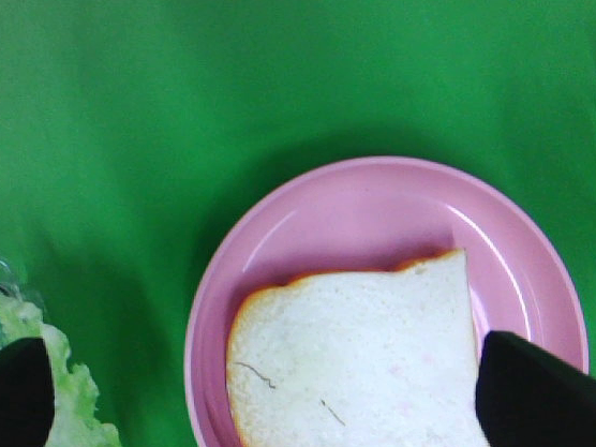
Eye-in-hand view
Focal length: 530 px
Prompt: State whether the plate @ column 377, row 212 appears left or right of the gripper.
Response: Right.

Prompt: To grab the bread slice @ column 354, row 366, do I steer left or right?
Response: Right.

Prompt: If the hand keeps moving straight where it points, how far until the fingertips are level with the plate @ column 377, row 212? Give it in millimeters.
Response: 173mm.

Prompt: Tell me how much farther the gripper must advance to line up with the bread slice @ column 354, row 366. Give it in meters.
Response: 0.128m.

